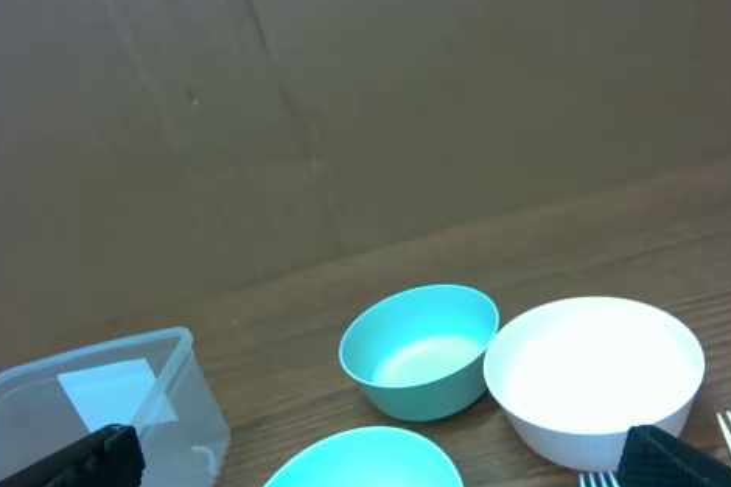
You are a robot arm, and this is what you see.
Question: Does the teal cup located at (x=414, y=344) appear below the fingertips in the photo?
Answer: no

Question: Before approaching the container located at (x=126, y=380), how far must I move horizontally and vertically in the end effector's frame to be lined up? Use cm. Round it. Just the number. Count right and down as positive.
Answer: [-19, +17]

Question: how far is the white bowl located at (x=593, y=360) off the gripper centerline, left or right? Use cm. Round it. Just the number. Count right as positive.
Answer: +14

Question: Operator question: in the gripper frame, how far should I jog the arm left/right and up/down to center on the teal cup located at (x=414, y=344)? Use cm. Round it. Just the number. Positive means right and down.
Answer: [+3, +16]

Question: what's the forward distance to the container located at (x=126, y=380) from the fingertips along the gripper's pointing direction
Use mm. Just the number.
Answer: 247

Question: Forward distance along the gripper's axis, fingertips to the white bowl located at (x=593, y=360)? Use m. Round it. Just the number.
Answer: 0.21

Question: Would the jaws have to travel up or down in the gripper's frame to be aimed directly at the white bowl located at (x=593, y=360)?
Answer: down

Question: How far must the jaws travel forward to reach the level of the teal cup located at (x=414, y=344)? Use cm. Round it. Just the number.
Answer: 29

